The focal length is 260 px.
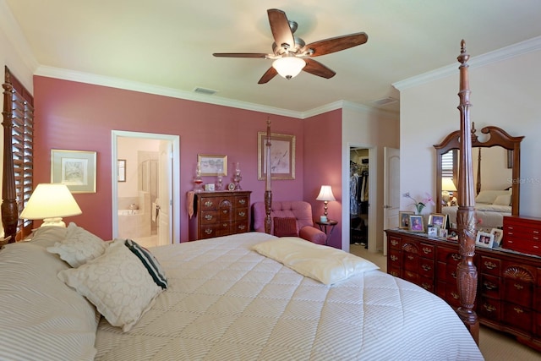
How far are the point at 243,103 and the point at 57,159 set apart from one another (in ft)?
8.79

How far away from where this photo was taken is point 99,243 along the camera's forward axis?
5.12 feet

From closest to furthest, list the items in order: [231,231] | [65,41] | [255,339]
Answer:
[255,339], [65,41], [231,231]

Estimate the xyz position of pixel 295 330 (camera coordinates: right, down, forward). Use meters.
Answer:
(0.10, 0.60, 1.05)

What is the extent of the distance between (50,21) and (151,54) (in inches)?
31.6

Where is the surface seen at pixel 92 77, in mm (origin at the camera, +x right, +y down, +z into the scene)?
(-2217, -1285, 3279)

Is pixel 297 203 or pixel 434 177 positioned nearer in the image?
pixel 434 177

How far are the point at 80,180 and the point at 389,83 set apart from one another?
4.13 meters

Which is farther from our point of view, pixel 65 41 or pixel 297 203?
pixel 297 203

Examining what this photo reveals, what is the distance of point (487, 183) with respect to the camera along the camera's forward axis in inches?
106

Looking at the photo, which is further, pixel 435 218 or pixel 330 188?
pixel 330 188

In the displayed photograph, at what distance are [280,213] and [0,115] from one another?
11.4 ft

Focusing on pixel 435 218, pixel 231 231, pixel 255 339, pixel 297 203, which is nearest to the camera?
pixel 255 339

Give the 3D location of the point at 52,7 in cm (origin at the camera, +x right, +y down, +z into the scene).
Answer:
(-164, -131, 199)

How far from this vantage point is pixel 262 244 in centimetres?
217

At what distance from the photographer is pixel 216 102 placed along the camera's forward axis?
4.23 meters

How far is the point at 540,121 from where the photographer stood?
2398mm

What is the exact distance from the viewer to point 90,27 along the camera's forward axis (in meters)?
2.23

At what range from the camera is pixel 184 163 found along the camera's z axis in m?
3.97

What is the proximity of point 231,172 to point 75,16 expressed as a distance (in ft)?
9.02

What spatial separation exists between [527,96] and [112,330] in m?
3.64

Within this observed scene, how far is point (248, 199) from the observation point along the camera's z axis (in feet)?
13.5

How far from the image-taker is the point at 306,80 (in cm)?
340
